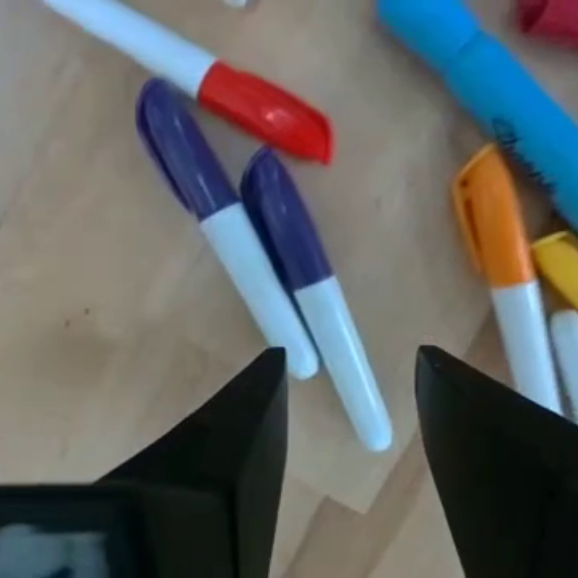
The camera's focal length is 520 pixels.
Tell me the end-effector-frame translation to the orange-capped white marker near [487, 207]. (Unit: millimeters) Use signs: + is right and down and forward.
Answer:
(36, -27, 41)
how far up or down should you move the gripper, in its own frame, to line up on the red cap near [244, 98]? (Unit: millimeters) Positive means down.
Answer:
-54
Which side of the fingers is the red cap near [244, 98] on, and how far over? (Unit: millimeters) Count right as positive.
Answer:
-28
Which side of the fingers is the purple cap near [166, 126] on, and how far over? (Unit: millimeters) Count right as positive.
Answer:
-48
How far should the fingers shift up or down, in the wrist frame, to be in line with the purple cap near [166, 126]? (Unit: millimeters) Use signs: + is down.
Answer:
-48
